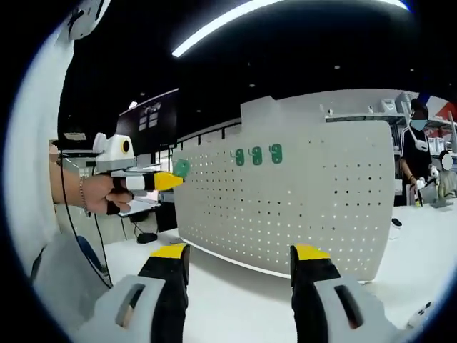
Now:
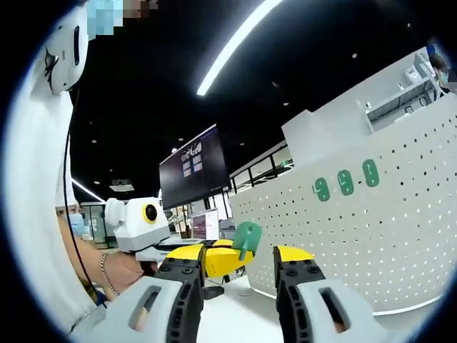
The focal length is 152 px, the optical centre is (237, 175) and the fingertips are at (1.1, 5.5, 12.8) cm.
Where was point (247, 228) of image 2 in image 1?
[182, 163]
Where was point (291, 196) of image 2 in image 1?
[217, 158]
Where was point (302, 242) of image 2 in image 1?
[219, 195]
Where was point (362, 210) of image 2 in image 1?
[265, 179]
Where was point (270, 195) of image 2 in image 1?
[203, 155]
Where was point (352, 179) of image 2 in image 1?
[262, 154]
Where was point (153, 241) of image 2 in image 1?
[123, 166]
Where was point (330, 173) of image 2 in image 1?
[247, 146]
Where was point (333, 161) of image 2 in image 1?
[251, 137]
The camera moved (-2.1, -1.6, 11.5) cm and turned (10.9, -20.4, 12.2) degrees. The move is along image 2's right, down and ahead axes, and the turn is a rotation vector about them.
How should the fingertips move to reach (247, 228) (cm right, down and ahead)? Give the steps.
Match in image 1: (182, 163)
Lens distortion: too large to triangulate
Depth ~ 16.0 cm
Right of the camera ~ 1.2 cm
Down from the camera ~ 5.8 cm
Offset = (right, down, depth) - fingertips = (1.2, 5.8, 16.0) - (1.1, 5.5, 12.8) = (0.1, 0.3, 3.2) cm
Between the fingers? no
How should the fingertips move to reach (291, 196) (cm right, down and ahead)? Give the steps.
Match in image 1: (217, 158)
Lens distortion: too large to triangulate
Depth ~ 31.8 cm
Right of the camera ~ 12.1 cm
Down from the camera ~ 4.7 cm
Offset = (right, down, depth) - fingertips = (12.1, 4.7, 31.8) - (1.1, 5.5, 12.8) = (11.0, -0.8, 19.0) cm
Between the fingers? no
